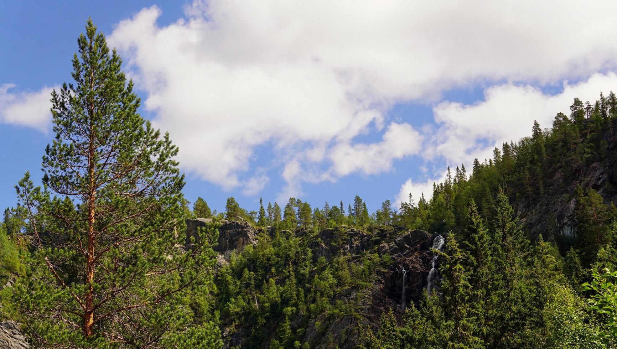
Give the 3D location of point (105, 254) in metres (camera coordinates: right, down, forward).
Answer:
(-8.09, 3.20, 16.36)

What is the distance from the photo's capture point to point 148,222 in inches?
667

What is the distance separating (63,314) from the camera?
14938 mm

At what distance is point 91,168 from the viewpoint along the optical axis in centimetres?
1667

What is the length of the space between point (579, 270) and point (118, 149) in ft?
187

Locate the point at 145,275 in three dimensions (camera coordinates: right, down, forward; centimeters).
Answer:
(-622, 385, 1559)

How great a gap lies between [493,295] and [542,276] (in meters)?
13.9

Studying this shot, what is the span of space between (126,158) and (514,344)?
117 ft

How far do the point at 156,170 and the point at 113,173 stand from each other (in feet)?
5.58

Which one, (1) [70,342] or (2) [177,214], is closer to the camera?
(1) [70,342]

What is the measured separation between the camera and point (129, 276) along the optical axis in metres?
15.5

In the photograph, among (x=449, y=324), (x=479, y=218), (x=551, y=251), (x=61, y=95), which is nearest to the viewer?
(x=61, y=95)

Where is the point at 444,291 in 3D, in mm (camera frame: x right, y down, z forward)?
(11109, 9569, 33375)

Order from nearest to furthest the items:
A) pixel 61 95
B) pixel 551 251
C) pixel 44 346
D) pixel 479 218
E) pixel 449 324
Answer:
pixel 44 346 < pixel 61 95 < pixel 449 324 < pixel 479 218 < pixel 551 251

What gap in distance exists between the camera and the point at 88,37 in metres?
17.5

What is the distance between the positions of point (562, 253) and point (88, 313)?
272ft

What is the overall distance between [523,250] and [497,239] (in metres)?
15.6

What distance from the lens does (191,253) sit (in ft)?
56.0

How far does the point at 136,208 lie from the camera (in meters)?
17.3

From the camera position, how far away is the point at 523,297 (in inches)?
1645

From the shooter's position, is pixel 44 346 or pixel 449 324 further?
pixel 449 324

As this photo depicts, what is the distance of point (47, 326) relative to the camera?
13703mm

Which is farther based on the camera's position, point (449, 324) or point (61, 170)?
point (449, 324)
